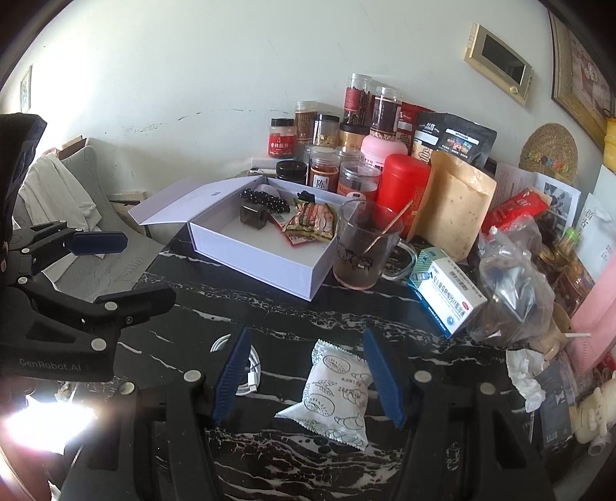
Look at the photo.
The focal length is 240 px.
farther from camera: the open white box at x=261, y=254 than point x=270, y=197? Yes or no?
No.
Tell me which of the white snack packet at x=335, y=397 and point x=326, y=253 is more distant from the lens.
Point x=326, y=253.
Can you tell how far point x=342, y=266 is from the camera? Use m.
0.33 m.
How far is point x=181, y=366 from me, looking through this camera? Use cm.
24 cm.
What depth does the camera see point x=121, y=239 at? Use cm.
16 cm.
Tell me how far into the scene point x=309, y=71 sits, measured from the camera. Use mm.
456 mm.
